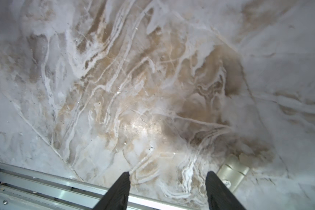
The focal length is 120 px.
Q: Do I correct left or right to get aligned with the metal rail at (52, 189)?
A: left
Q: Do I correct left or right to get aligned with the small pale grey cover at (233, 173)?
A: right
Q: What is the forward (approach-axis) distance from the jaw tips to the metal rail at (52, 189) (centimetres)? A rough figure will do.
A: 7
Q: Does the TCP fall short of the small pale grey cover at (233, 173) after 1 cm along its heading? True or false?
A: true
